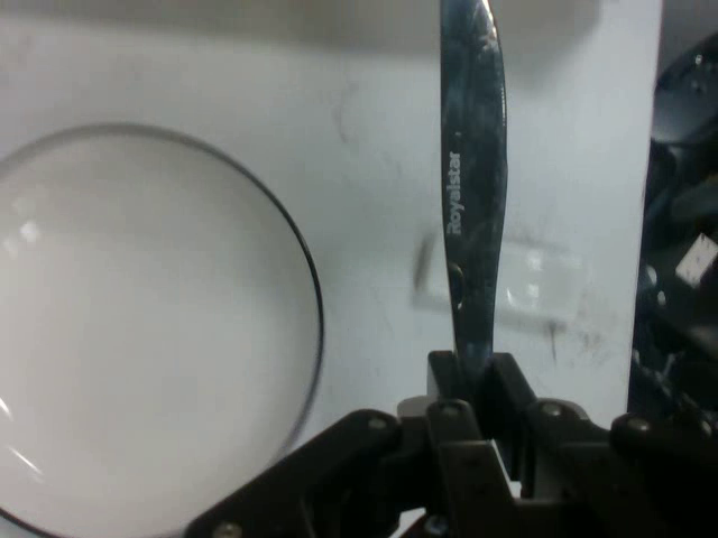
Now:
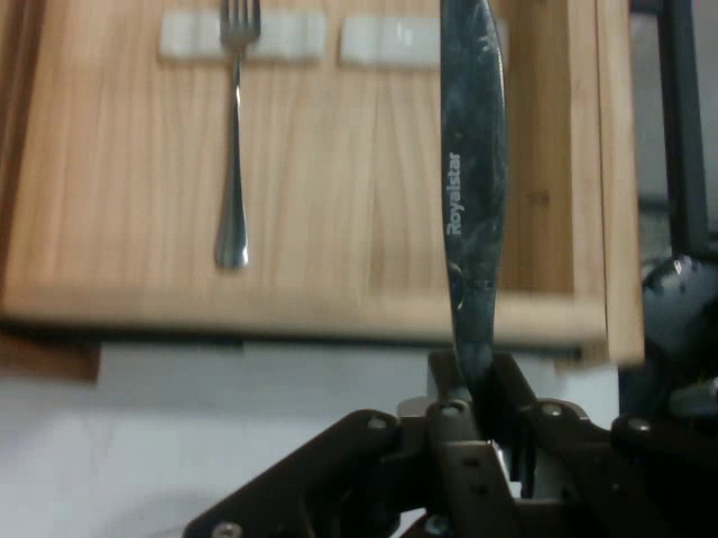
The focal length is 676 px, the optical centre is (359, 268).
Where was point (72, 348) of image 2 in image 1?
out of view
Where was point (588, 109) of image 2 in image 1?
out of view
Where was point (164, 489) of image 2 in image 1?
[76, 110]
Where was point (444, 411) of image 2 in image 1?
on the gripper
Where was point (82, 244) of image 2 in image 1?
out of view
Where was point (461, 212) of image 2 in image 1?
moved
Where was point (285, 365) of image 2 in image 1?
out of view
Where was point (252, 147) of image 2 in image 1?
out of view
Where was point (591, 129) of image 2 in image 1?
out of view
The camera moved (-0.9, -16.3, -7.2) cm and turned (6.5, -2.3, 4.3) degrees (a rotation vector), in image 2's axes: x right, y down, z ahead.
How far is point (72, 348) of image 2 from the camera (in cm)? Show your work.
Same point in image 1: out of view, so can't triangulate
Depth by eye ≈ 40.8 cm
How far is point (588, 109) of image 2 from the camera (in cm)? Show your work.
Same point in image 1: out of view, so can't triangulate
Depth by eye ≈ 38.1 cm
